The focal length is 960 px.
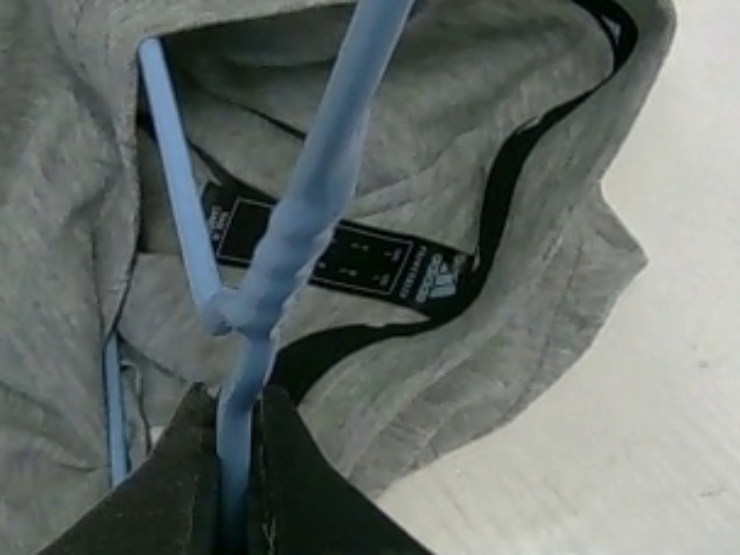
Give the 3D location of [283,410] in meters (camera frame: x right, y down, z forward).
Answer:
(-0.012, 0.018, 0.133)

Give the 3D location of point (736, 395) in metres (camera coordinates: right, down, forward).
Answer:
(0.084, 0.027, 0.233)

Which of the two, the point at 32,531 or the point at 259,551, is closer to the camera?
the point at 259,551

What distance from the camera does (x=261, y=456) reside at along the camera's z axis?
0.366ft

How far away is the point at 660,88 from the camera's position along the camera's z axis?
267 mm

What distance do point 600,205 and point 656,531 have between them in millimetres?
76

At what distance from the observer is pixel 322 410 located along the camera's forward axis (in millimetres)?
175

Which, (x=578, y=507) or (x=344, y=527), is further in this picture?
(x=578, y=507)

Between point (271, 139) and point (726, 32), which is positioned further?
point (726, 32)

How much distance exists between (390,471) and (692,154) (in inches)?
4.72

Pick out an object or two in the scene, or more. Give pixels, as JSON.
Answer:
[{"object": "hanger", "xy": [359, 74]}]

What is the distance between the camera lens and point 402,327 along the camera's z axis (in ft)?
0.653

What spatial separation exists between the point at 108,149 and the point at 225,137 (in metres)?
0.024

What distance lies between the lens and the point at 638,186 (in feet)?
0.838

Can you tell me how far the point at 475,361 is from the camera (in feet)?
0.683

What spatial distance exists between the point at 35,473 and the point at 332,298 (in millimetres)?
74

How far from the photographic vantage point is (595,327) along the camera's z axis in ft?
0.746

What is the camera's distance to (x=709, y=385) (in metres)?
0.235
